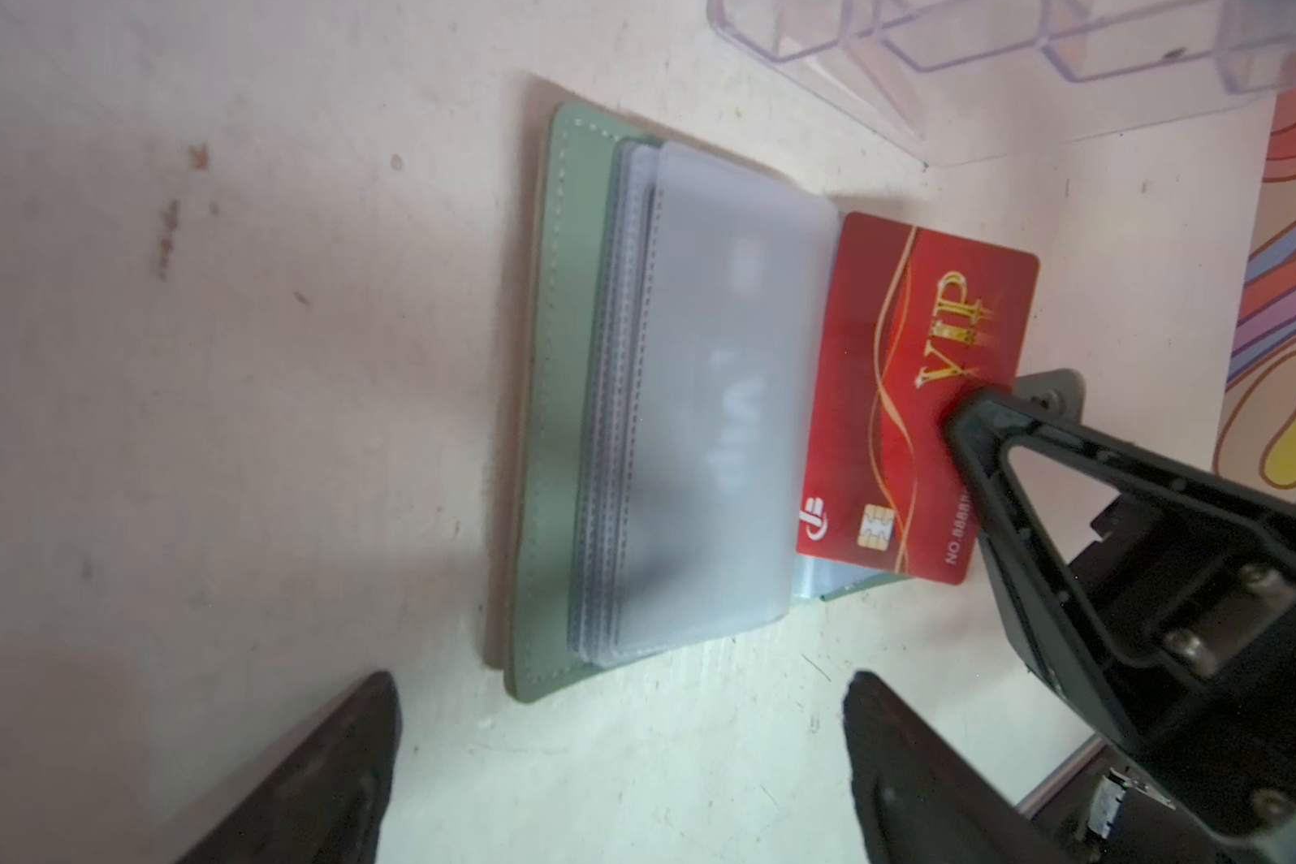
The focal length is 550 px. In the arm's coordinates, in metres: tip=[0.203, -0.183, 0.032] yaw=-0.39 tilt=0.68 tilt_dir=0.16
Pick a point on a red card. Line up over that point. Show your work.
Red card: at (926, 390)
Spot straight below the gripper: (549, 644)
Offset right in the image ≈ 0.105 m
Offset up in the image ≈ 0.045 m
Image right, in the arm's axes = (cos(yaw), sin(yaw)) = (cos(-0.39), sin(-0.39)) = (0.925, -0.380)
Image up, in the arm's axes = (-sin(yaw), cos(yaw)) = (0.380, 0.925)
Move = offset right × image right + offset up × image up = 0.105 × (0.925, -0.380) + 0.045 × (0.380, 0.925) = (0.114, 0.002) m
Goal = tip + move = (0.203, -0.183) + (0.114, 0.002) = (0.317, -0.181) m
Length of the move = √(0.114² + 0.002²) = 0.114 m
Lined up before the move (within 0.02 m)? 0.114 ≥ 0.02, so no
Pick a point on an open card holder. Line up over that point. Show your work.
Open card holder: at (555, 390)
Spot straight below the gripper: (549, 644)
Offset right in the image ≈ 0.002 m
Offset up in the image ≈ 0.050 m
Image right, in the arm's axes = (cos(yaw), sin(yaw)) = (cos(-0.39), sin(-0.39)) = (0.925, -0.380)
Image up, in the arm's axes = (-sin(yaw), cos(yaw)) = (0.380, 0.925)
Move = offset right × image right + offset up × image up = 0.002 × (0.925, -0.380) + 0.050 × (0.380, 0.925) = (0.021, 0.045) m
Goal = tip + move = (0.203, -0.183) + (0.021, 0.045) = (0.224, -0.138) m
Length of the move = √(0.021² + 0.045²) = 0.050 m
Lined up before the move (within 0.02 m)? 0.050 ≥ 0.02, so no
